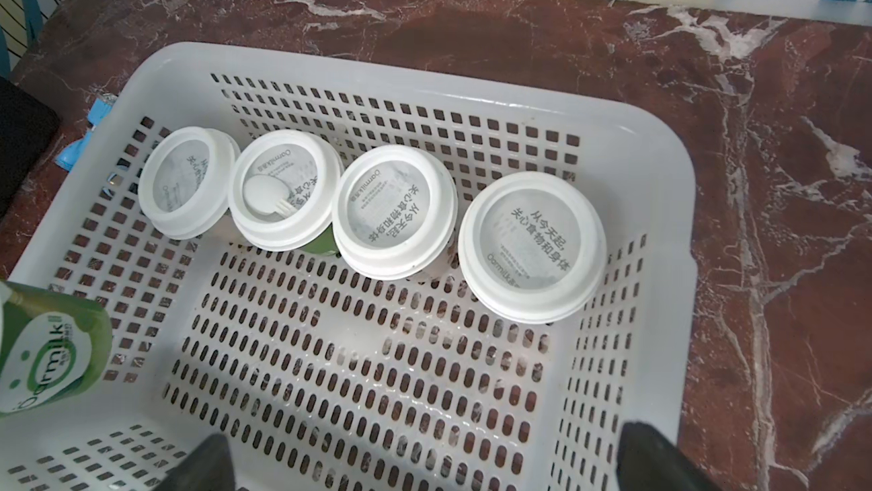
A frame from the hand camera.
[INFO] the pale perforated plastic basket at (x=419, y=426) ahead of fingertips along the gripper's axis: 0.12 metres
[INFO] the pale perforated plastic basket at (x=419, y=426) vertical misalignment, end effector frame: down: 0.16 metres
